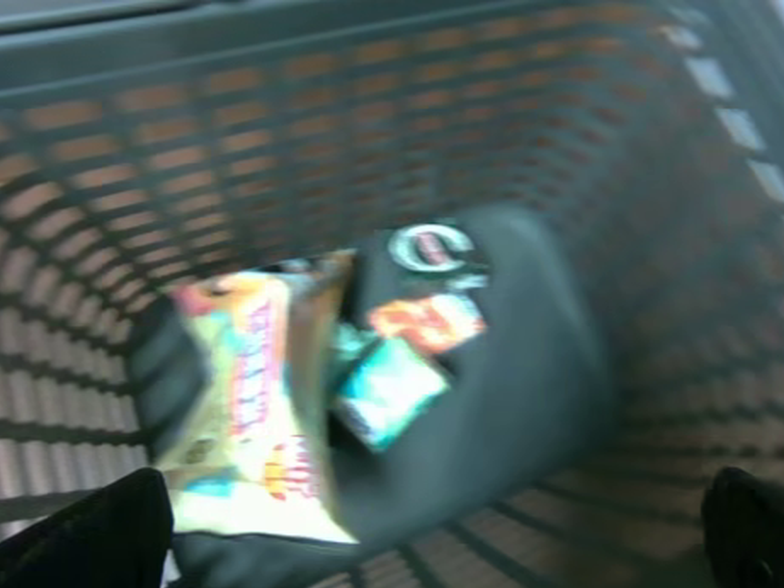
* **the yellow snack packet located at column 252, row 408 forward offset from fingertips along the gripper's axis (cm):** 25.5
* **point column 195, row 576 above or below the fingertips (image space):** below
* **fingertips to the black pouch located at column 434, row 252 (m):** 0.362
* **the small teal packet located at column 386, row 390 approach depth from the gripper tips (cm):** 28.5
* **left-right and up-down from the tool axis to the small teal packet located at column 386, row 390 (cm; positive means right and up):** -3.6, -17.4
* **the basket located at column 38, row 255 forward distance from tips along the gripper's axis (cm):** 20.5
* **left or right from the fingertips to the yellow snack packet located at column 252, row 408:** left
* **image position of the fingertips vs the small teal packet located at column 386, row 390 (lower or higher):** lower
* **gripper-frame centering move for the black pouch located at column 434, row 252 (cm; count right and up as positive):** 0.1, -8.6
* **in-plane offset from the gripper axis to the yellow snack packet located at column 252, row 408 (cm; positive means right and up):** -13.1, -17.0
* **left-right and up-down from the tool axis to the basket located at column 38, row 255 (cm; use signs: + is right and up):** -21.3, -3.3
